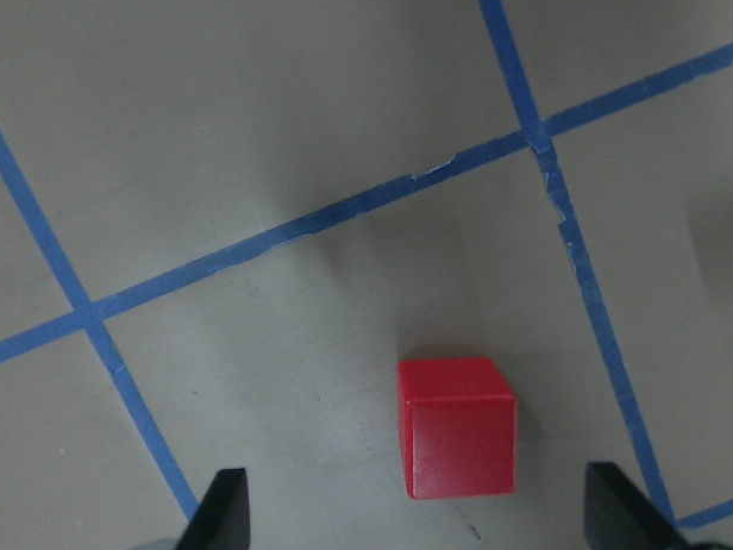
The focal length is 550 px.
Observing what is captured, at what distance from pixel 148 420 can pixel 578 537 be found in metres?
0.208

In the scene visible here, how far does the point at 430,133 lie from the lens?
22.1 cm

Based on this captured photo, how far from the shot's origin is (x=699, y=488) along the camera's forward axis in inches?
10.12

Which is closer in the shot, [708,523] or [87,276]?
[87,276]

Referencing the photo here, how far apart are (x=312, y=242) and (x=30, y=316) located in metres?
0.124

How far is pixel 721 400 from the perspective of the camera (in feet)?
0.811

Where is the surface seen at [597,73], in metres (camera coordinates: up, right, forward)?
(0.080, 0.092, 0.218)

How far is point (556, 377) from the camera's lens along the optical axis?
244 mm

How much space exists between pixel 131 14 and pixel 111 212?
7.7 cm

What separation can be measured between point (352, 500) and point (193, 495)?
73 millimetres

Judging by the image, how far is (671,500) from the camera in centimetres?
26.1

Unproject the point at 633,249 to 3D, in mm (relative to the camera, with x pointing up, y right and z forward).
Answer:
(11, 114, 233)

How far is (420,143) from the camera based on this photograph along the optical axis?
22.2 cm

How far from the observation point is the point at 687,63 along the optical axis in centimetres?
21.8

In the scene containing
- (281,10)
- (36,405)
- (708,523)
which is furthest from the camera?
(708,523)

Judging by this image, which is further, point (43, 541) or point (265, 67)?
point (43, 541)

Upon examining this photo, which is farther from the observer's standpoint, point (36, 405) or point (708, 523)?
point (708, 523)

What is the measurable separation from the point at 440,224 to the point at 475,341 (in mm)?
54

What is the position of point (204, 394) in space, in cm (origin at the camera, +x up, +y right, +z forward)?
(-5.2, -7.1, 24.2)

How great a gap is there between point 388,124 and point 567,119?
0.237 feet

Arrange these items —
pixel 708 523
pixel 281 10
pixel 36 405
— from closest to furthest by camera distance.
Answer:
pixel 281 10, pixel 36 405, pixel 708 523

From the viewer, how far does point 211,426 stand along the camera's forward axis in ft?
0.804

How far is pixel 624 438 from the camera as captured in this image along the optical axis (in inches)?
9.92
